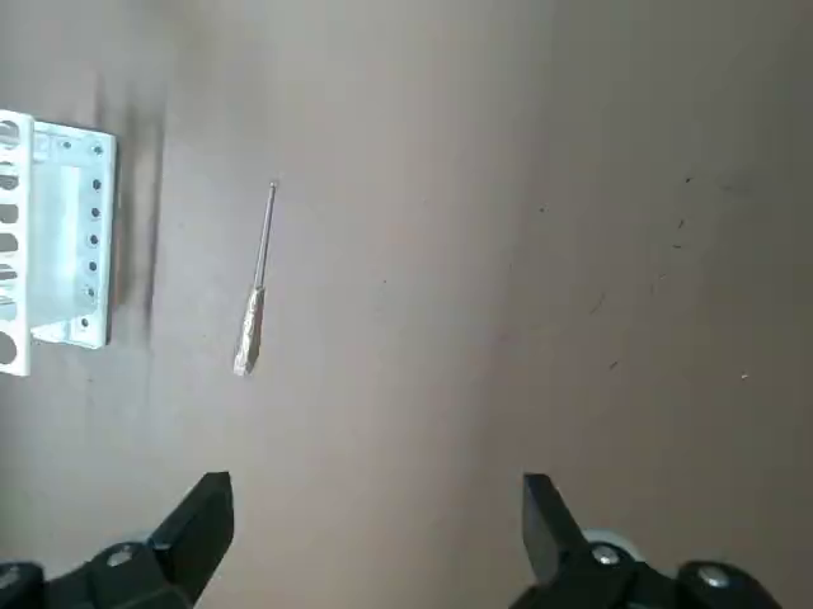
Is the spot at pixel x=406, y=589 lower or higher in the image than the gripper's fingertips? lower
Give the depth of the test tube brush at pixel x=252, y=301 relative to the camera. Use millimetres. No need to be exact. 488 millimeters
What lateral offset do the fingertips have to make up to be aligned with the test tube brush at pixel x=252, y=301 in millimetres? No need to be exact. left 148 millimeters
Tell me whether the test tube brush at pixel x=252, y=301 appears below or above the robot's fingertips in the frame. above
